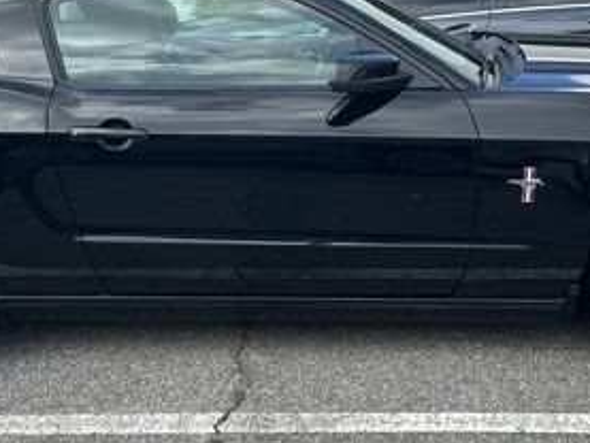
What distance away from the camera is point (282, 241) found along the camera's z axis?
3.66 metres

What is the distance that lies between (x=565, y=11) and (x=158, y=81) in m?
4.07

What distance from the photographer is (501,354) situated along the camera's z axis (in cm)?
393

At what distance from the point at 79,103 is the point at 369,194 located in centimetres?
106

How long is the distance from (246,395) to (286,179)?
753 mm

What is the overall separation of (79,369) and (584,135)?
6.51 ft

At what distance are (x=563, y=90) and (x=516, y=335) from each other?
1.01m

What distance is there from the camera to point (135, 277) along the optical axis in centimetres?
373

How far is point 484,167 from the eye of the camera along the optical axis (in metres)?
3.58

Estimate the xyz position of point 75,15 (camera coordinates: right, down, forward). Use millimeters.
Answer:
(-798, -748, 3744)

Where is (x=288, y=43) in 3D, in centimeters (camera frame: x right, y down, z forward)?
(-2, -64, 372)

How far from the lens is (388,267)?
367 centimetres

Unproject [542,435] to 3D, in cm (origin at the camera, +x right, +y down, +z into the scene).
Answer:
(77, 67, 332)

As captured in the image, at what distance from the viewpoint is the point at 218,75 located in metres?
3.69

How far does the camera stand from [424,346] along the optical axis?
4003mm

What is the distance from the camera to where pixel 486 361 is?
387 centimetres

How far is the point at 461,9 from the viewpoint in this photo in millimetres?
7079

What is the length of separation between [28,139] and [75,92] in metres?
0.23
